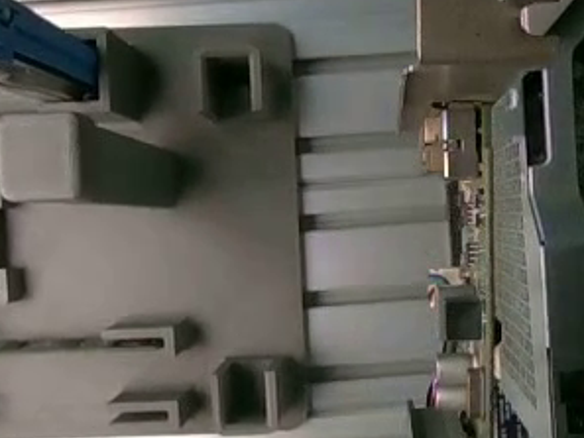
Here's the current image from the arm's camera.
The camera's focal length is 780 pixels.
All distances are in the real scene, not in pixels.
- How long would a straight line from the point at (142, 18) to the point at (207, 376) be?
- About 18.7 centimeters.
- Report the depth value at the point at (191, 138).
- About 40.7 centimeters.
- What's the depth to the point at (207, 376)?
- About 40.6 centimeters.
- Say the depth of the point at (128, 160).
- About 33.5 centimeters.
